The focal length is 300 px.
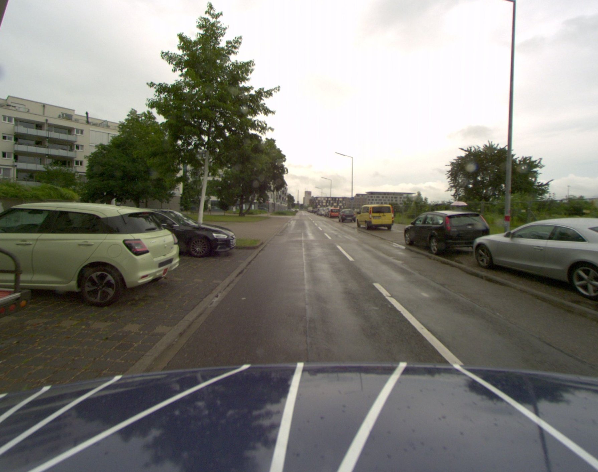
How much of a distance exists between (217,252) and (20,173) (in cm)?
6311

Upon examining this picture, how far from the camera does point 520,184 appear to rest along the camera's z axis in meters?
39.2

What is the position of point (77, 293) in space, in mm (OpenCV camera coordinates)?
(-3179, 816, 4465)

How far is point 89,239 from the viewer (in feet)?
17.7

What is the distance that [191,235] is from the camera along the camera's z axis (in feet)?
29.3

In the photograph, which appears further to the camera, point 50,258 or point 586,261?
point 586,261

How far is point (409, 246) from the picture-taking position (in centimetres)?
1341

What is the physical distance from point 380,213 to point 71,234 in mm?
19903

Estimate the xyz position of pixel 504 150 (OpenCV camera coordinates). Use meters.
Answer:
(27.29, -11.43, 39.44)

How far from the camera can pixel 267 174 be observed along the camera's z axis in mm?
40633

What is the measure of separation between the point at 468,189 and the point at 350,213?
71.8 feet

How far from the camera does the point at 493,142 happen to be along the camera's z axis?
43.4 meters

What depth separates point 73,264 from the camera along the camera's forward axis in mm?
4398

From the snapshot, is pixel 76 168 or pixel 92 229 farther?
pixel 76 168

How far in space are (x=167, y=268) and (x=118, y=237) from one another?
3.92 feet

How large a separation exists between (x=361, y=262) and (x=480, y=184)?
42.5 meters

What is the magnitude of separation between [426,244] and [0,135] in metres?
61.9

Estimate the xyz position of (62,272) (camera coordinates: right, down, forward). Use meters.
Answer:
(-3.39, 0.52, 4.42)

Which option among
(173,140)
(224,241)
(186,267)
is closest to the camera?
(186,267)

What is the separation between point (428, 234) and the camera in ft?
37.1

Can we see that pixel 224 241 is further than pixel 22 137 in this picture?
No

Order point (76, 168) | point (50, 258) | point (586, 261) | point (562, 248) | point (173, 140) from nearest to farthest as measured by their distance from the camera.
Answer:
point (50, 258), point (586, 261), point (562, 248), point (173, 140), point (76, 168)

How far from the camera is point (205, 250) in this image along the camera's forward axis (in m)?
8.97
